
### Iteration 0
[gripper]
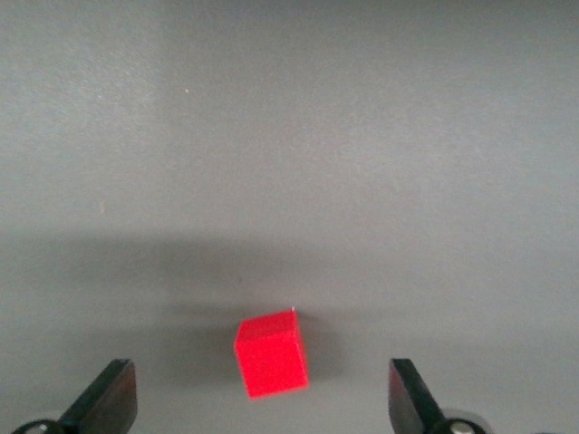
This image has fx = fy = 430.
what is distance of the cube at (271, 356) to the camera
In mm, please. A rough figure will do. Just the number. 227
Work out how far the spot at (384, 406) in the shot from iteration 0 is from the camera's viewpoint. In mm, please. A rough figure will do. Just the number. 272
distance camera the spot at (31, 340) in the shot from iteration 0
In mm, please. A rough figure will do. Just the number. 265

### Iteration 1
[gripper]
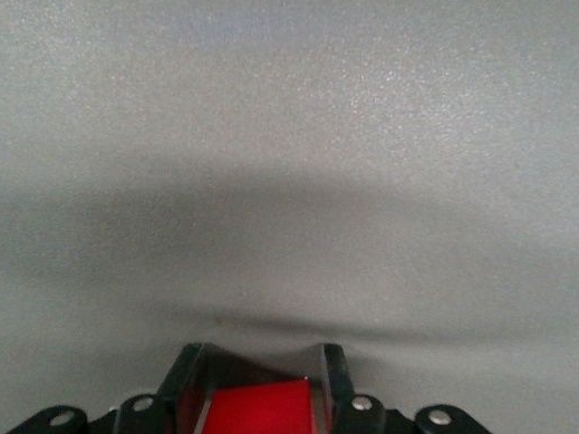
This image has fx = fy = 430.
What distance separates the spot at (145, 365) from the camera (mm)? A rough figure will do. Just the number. 151

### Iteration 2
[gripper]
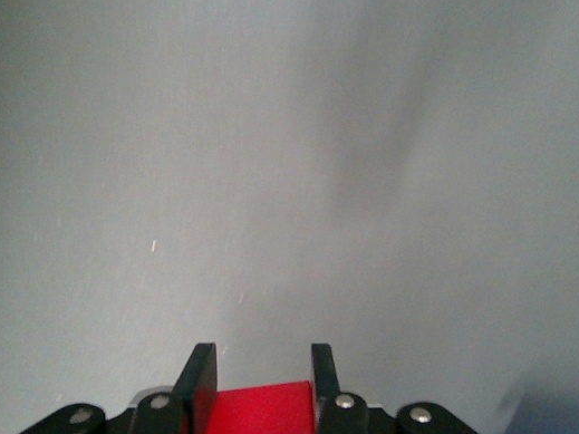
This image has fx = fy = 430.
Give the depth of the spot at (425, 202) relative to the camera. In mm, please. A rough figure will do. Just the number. 281

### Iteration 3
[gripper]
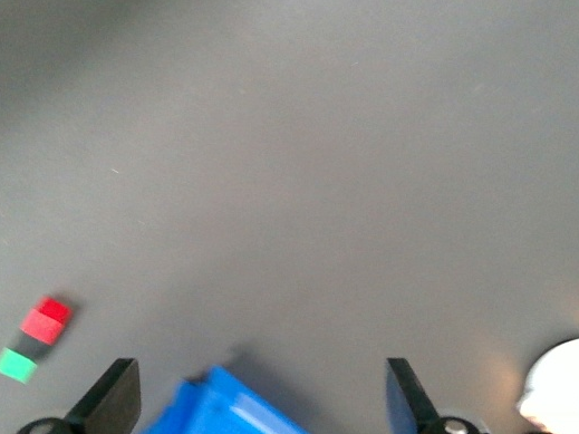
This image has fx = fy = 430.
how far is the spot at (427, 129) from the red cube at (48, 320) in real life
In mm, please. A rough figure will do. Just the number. 544
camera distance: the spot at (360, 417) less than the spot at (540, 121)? No.
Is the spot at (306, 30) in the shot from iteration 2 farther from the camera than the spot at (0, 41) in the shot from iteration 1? Yes.
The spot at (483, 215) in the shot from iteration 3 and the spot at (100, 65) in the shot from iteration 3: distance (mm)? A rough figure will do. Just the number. 515
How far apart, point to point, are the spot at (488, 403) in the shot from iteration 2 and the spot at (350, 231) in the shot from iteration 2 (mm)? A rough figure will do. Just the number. 174
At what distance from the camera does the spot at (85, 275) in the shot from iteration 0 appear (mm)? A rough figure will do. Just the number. 261
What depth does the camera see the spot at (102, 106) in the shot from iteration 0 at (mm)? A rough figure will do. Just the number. 251
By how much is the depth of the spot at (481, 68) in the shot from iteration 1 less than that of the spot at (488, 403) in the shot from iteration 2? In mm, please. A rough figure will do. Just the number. 182
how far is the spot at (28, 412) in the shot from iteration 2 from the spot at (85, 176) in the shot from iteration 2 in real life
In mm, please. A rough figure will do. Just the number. 189
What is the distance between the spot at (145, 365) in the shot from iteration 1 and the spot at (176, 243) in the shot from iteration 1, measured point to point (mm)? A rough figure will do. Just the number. 46
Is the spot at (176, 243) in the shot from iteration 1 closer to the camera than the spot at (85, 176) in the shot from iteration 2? Yes.
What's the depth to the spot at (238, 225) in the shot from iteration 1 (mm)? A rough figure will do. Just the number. 145
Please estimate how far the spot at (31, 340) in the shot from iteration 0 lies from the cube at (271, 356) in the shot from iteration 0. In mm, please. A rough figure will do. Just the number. 157
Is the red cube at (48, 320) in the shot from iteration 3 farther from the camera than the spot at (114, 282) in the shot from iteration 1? Yes.
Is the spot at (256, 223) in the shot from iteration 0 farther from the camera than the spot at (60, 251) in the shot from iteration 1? Yes.
